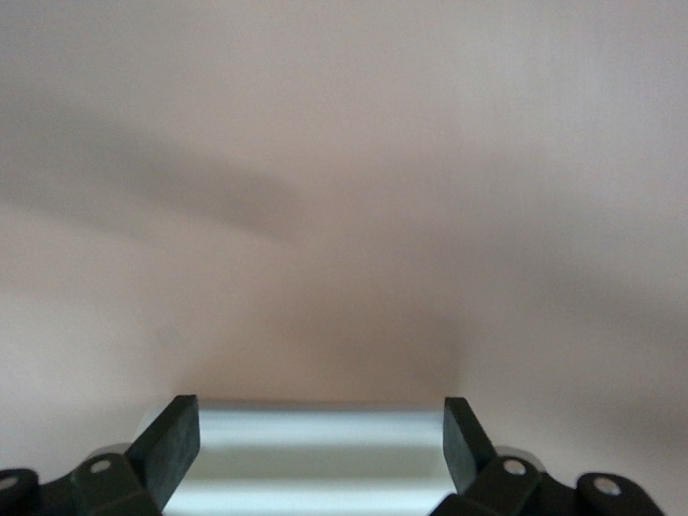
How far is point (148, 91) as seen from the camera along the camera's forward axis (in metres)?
0.259

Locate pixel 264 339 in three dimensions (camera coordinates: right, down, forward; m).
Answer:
(-0.070, 0.065, 0.353)

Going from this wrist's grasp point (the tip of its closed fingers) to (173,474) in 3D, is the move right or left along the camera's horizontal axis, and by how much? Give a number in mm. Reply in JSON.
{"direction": "left", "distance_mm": 45}

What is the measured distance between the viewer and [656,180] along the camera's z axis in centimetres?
30.1

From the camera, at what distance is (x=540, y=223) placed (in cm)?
31.3

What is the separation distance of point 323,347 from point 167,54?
9.63 inches

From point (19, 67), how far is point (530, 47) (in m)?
0.311

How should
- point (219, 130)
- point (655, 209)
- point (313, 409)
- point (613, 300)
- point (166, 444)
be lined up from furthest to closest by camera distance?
point (313, 409) > point (613, 300) > point (655, 209) > point (219, 130) > point (166, 444)

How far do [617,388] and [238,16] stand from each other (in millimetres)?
451

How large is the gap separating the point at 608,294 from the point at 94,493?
14.81 inches

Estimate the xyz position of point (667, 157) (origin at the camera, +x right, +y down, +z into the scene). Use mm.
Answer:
(227, -75, 293)

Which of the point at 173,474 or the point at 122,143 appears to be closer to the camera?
the point at 173,474

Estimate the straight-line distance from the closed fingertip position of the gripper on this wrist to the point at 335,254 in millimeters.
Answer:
169

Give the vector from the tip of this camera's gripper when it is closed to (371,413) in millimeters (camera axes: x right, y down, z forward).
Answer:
(33, 80, 229)

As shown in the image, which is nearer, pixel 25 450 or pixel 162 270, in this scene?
pixel 162 270

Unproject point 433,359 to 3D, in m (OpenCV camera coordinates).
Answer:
(0.077, 0.087, 0.373)

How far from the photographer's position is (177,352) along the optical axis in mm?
355

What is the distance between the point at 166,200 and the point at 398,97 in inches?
6.85

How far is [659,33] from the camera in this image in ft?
0.837

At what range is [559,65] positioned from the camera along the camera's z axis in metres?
0.261

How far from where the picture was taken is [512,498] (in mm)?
93

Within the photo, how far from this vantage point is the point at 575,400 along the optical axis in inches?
16.02

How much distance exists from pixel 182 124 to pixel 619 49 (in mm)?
281

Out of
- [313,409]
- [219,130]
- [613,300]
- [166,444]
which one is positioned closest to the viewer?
[166,444]

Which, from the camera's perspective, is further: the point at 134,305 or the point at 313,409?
the point at 313,409

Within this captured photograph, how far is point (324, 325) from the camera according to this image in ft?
1.144

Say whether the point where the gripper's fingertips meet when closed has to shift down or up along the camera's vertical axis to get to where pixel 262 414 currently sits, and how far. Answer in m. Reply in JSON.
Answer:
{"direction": "down", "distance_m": 0.078}
